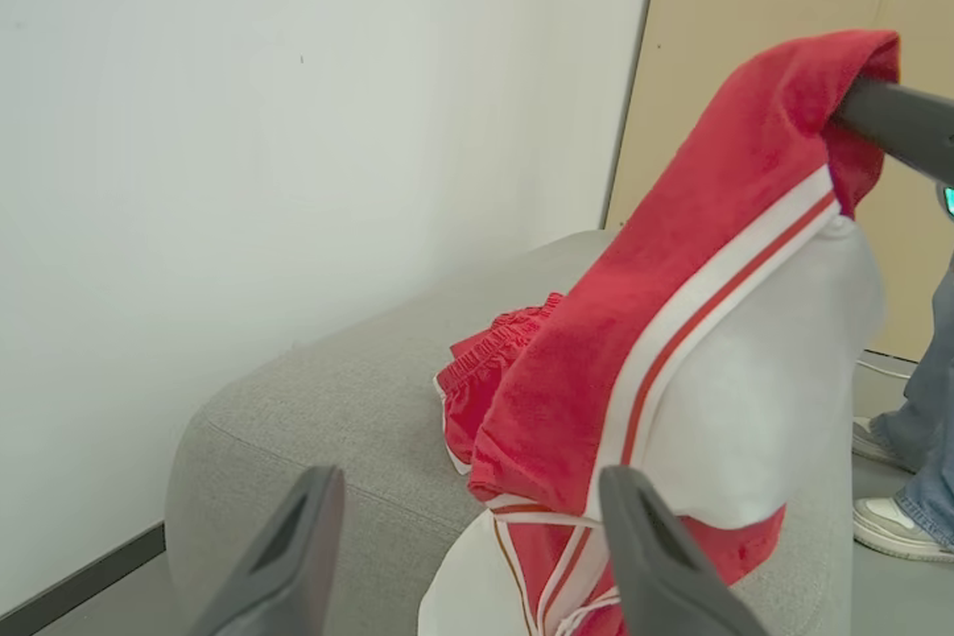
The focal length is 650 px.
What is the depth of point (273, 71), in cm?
81.9
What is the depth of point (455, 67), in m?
1.175
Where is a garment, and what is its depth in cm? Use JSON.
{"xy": [674, 376], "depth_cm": 22.2}
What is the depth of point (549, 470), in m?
0.244
